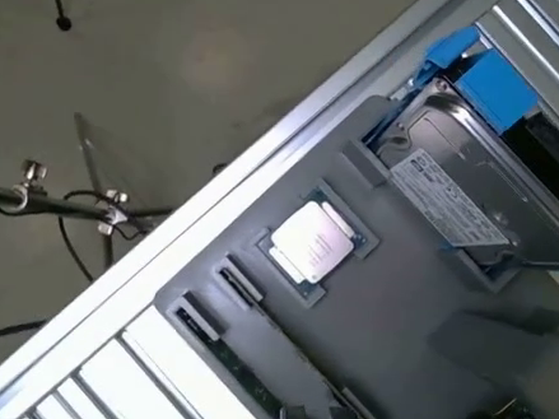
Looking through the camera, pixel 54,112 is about 1227 mm away.
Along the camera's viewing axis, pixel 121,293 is 340 mm out.
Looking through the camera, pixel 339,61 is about 1245 mm away.
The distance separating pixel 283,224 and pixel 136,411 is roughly 162 mm.
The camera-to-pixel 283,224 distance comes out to 319 mm.
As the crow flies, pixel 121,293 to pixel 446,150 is 233 mm.
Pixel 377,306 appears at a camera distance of 329 mm.
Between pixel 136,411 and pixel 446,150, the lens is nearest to pixel 446,150.
